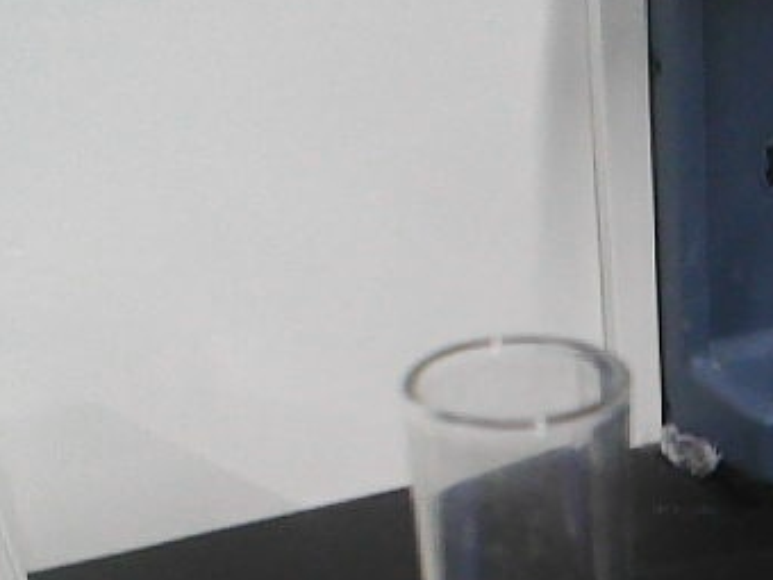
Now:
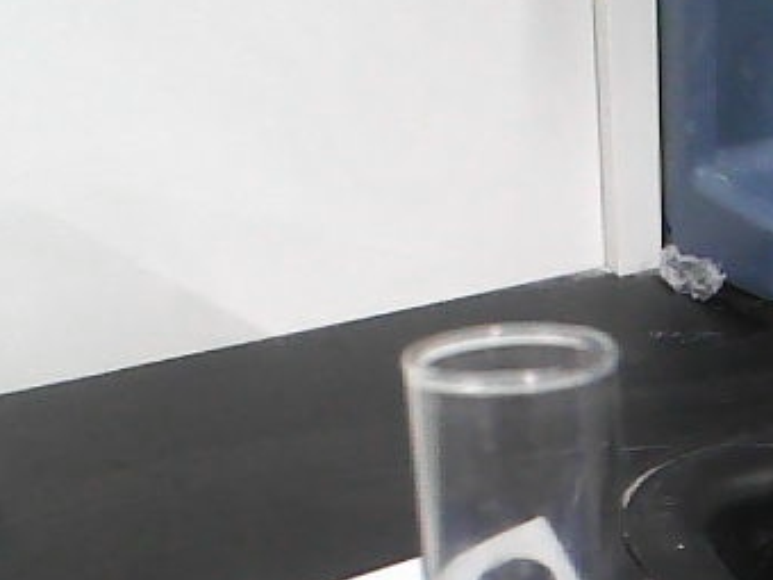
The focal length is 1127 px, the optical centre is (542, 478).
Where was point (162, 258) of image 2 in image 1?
[205, 442]
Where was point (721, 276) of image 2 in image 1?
[717, 456]
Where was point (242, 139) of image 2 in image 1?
[281, 338]
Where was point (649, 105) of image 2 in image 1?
[648, 301]
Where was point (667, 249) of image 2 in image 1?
[667, 426]
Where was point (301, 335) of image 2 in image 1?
[329, 508]
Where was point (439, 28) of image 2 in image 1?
[460, 239]
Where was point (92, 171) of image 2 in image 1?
[146, 369]
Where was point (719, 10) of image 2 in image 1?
[711, 222]
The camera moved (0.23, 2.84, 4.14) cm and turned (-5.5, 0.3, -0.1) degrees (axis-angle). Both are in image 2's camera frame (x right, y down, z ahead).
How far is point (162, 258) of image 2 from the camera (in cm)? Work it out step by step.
Match in image 1: (205, 442)
Lens distortion: small
Corrected for the turn = (205, 442) rotated by (5.5, -0.3, 0.1) degrees = (196, 332)
Shift in y = 332 - 258 = 74 px
Pixels from centre = 332 - 478 = -146 px
Depth = (focal length · move down - pixels from centre · move ahead) / shift = (1127 · 2.84 - (-146) · 4.14) / 74 = (3200.68 - (-604.44)) / 74 = 3805.12 / 74 = 51.4 cm
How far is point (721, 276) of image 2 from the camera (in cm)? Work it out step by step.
Match in image 1: (717, 456)
Lens distortion: small
Corrected for the turn = (717, 456) rotated by (5.5, -0.3, 0.1) degrees = (712, 348)
Shift in y = 348 - 276 = 72 px
Pixels from centre = 348 - 478 = -130 px
Depth = (focal length · move down - pixels from centre · move ahead) / shift = (1127 · 2.84 - (-130) · 4.14) / 72 = (3200.68 - (-538.2)) / 72 = 3738.88 / 72 = 51.9 cm
